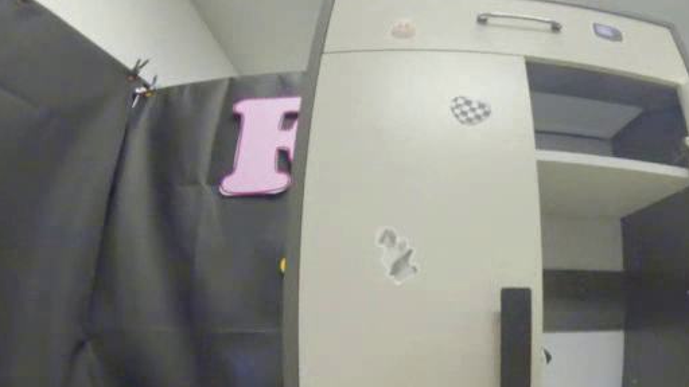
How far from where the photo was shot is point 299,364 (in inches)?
16.03

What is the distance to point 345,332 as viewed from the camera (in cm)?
41.1

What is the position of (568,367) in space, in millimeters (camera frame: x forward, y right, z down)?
(606, 384, 326)

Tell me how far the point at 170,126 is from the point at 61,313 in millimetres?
620

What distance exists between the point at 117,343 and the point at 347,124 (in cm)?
82.2

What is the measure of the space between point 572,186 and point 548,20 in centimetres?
27.7

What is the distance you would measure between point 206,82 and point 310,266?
100.7 centimetres

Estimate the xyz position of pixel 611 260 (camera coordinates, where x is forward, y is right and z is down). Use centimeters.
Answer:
(65.2, 47.2, 11.1)

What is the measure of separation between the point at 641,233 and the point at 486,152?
36.6 cm

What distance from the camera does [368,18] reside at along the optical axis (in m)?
0.568

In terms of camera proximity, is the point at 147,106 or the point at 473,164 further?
the point at 147,106

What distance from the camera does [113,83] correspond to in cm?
113.8

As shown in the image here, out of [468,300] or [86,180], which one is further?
[86,180]

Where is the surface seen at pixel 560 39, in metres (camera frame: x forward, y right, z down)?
(0.512, 0.274, -0.263)

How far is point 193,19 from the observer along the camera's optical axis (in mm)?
2157

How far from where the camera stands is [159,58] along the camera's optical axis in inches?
72.34

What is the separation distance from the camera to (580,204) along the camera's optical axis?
0.625 metres

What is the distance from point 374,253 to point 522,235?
0.156 meters

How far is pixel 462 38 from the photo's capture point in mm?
530

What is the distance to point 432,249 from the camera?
1.405 feet

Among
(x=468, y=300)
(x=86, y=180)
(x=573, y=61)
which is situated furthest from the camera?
(x=86, y=180)

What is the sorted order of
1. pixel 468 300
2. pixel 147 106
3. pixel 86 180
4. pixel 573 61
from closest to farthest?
1. pixel 468 300
2. pixel 573 61
3. pixel 86 180
4. pixel 147 106

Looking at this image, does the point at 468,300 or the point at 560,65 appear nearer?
the point at 468,300
